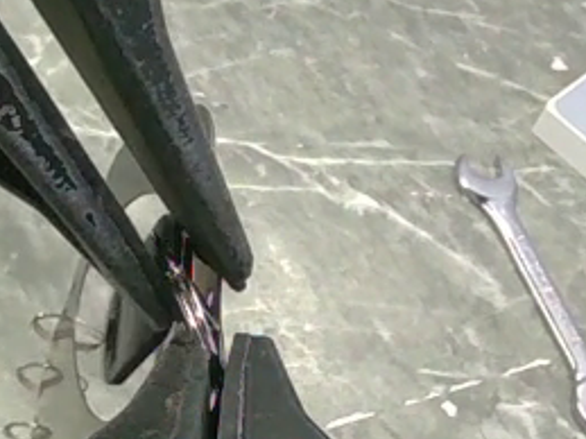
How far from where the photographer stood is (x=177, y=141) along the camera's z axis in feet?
0.449

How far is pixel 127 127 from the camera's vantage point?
0.471ft

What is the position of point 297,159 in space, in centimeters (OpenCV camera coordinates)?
(0.2, -3.2, 53.1)

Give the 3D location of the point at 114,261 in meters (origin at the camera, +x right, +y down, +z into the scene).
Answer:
(-0.026, 0.006, 0.140)

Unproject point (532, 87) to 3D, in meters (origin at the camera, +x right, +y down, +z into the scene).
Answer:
(0.145, -0.080, 0.602)

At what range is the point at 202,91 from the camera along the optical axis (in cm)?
54.6

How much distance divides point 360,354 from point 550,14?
29.8 centimetres

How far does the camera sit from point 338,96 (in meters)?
0.564

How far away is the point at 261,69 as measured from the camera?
56.4 centimetres

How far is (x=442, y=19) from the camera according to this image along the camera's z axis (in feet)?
2.036

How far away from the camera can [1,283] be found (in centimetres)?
45.2

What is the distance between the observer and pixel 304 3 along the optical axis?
604 mm

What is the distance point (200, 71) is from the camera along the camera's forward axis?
55.3cm
